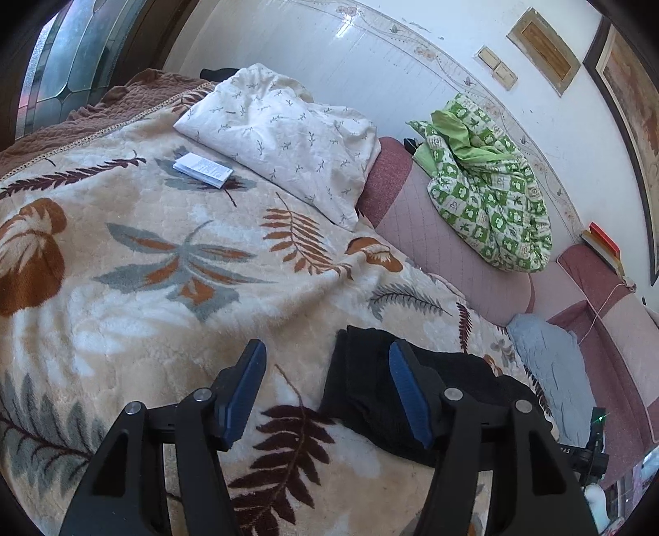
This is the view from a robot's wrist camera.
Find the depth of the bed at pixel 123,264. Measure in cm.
16.0
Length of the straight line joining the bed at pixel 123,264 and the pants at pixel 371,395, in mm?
240
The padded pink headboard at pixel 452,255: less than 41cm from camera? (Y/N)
N.
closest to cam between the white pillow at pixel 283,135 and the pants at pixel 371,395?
pants
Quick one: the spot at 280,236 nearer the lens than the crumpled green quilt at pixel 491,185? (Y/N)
Y.
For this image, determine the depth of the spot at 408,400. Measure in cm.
8.7
